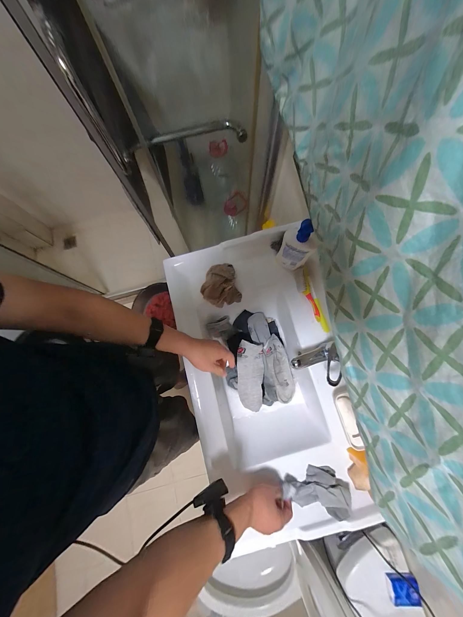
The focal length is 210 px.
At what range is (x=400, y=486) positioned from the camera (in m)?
0.190

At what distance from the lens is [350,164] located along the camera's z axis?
0.674 feet

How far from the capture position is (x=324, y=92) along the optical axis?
0.238 metres

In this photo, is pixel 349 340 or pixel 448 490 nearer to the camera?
pixel 448 490

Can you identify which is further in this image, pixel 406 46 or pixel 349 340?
pixel 349 340

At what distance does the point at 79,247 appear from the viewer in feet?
5.892

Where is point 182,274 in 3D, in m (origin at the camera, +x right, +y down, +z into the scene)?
(-0.165, -0.112, 0.698)

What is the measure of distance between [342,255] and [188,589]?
512 millimetres

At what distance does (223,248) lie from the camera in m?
0.681

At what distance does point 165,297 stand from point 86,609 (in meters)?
1.352

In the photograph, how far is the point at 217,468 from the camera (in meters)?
0.544

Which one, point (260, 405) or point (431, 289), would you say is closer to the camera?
point (431, 289)

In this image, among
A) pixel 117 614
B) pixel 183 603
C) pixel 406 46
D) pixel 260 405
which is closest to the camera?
pixel 406 46

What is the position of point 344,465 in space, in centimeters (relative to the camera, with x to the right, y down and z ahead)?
(30.6, 42.8, 56.1)

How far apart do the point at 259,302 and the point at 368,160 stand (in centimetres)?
56.5

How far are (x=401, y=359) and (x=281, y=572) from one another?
1377 millimetres

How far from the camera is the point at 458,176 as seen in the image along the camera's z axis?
12.0cm

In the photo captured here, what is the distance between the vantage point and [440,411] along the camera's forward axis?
147mm

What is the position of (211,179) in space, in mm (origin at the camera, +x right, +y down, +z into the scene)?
(-132, -834, 1359)

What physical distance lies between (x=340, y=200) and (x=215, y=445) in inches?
23.99

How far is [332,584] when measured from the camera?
2.079 feet

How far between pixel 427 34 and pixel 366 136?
2.24 inches

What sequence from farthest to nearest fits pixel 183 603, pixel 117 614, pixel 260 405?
pixel 260 405 → pixel 183 603 → pixel 117 614
